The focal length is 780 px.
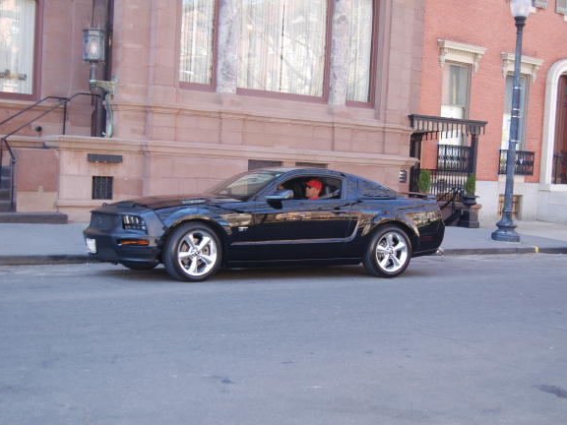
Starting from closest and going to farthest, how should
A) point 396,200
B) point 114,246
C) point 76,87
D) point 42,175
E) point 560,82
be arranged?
point 114,246 < point 396,200 < point 42,175 < point 76,87 < point 560,82

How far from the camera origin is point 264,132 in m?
17.4

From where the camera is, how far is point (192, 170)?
16.3m

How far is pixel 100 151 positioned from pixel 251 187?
6.03m

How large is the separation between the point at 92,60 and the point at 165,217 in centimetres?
798

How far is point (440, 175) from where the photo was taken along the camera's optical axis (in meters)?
21.8

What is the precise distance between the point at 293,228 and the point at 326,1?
10113mm

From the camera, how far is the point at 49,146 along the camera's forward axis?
15.4 meters

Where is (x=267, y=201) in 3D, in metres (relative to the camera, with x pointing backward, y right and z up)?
(-10.02, -0.21, 0.15)

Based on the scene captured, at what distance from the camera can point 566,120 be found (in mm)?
26238

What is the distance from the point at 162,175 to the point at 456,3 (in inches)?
437

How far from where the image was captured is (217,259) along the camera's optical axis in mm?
9610

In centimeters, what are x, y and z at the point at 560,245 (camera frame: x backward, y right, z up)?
(-1755, 628, -75)

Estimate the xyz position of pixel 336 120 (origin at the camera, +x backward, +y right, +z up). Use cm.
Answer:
(-1839, 125, 218)

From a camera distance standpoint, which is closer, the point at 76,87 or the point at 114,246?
the point at 114,246

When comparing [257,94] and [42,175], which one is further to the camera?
[257,94]

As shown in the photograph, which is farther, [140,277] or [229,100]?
[229,100]

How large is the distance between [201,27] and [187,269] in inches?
345

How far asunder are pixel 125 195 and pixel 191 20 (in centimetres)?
409

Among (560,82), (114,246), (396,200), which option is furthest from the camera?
(560,82)

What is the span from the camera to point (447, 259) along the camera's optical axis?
1427cm

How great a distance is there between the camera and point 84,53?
16177mm

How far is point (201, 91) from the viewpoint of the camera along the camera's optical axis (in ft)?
54.8
